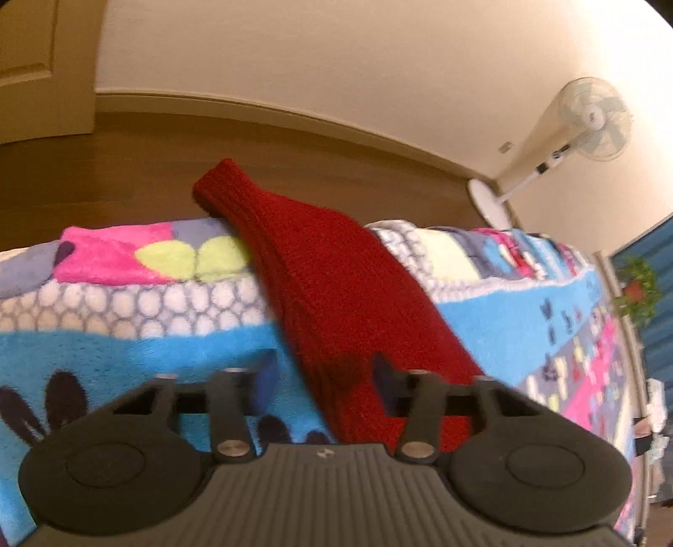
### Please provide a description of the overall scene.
A red piece of fabric lies on a colourful, patterned bedspread in front of a black gripper. Beyond the bedspread are a brown floor, a pale wall and a white standing fan. A green potted plant and blue curtain-like material are visible at the right.

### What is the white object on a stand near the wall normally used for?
It is a fan, which is normally used to circulate air and cool a room.

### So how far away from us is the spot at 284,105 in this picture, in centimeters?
About 102.2 centimetres

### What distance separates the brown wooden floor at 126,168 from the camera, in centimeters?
About 72.1 centimetres

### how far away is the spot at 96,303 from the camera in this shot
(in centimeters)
About 12.3 centimetres

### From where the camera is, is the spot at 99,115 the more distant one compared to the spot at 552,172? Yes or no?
No

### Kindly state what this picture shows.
The picture shows a black two-fingered gripper in front of a red cloth draped over a multicoloured bedspread in a room.

